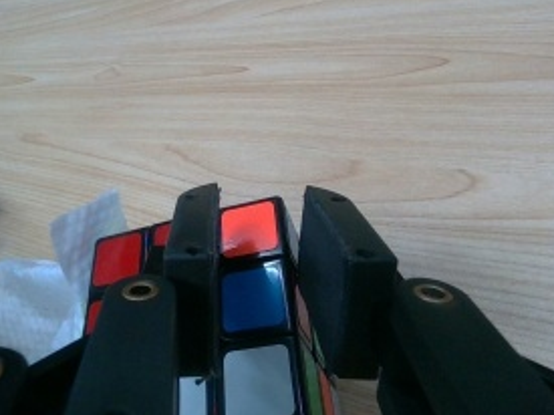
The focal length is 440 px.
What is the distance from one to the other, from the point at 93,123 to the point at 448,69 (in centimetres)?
19.0

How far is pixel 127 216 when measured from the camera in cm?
20.2

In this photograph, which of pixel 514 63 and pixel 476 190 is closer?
pixel 476 190

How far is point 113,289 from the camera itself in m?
0.071

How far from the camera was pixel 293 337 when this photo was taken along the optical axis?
0.276 ft

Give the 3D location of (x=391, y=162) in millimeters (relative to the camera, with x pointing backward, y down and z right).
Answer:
(-181, -18, 45)

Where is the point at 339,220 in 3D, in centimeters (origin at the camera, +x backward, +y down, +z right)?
(-8.9, 0.3, 1.2)

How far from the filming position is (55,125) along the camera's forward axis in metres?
0.261

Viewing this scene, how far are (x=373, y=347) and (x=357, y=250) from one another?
0.70 inches

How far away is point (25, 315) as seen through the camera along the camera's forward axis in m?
0.178

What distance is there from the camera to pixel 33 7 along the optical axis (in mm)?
379

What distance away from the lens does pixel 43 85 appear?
294 millimetres

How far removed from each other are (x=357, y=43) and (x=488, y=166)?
0.312ft

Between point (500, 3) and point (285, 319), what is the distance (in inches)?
7.85

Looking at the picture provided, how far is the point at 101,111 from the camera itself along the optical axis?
0.255 m

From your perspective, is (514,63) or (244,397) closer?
(244,397)

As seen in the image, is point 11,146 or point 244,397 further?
point 11,146

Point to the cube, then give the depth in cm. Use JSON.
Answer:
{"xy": [248, 307], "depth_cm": 9.0}
